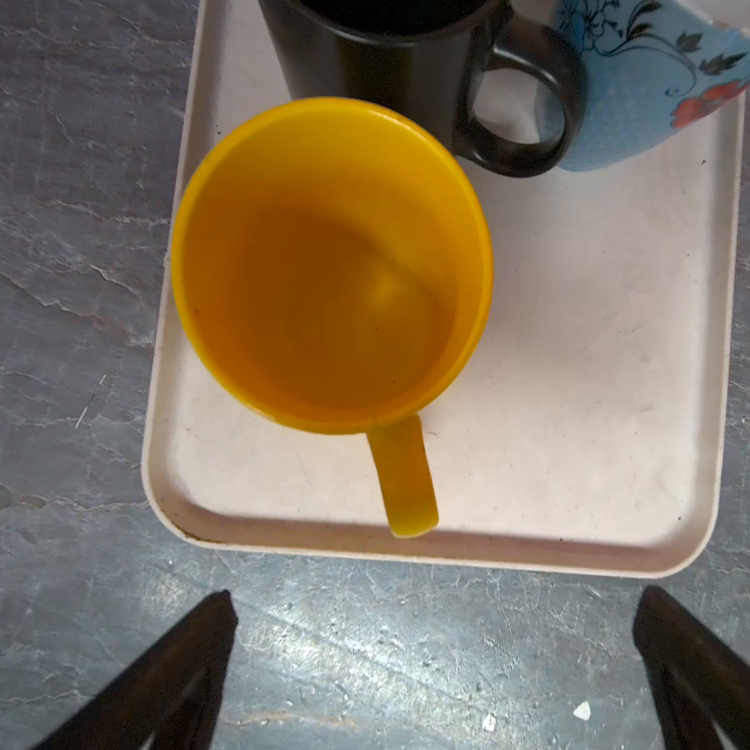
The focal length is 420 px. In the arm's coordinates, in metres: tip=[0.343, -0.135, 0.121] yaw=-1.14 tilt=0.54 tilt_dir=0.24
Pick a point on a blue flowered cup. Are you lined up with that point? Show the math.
Blue flowered cup: pixel (671, 79)
Spot straight below the gripper: (404, 499)
Gap right in the image ≈ 0.080 m
Gap up in the image ≈ 0.140 m
Image right, in the arm's axes = (cos(yaw), sin(yaw)) = (cos(-1.14), sin(-1.14)) = (0.418, -0.909)
Image up, in the arm's axes = (-sin(yaw), cos(yaw)) = (0.909, 0.418)
Move = gap right · image right + gap up · image up = 0.080 · (0.418, -0.909) + 0.140 · (0.909, 0.418) = (0.161, -0.014) m
Target = tip + move = (0.343, -0.135) + (0.161, -0.014) = (0.504, -0.149) m
Distance to move = √(0.161² + (-0.014)²) = 0.162 m
Lined up (within 0.02 m)? 0.162 ≥ 0.02, so no
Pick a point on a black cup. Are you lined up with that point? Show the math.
Black cup: pixel (391, 58)
Spot straight below the gripper: (404, 499)
Gap right in the image ≈ -0.009 m
Gap up in the image ≈ 0.134 m
Image right, in the arm's axes = (cos(yaw), sin(yaw)) = (cos(-1.14), sin(-1.14)) = (0.418, -0.909)
Image up, in the arm's axes = (-sin(yaw), cos(yaw)) = (0.909, 0.418)
Move = gap right · image right + gap up · image up = -0.009 · (0.418, -0.909) + 0.134 · (0.909, 0.418) = (0.118, 0.064) m
Target = tip + move = (0.343, -0.135) + (0.118, 0.064) = (0.461, -0.071) m
Distance to move = √(0.118² + 0.064²) = 0.134 m
Lined up (within 0.02 m)? 0.134 ≥ 0.02, so no
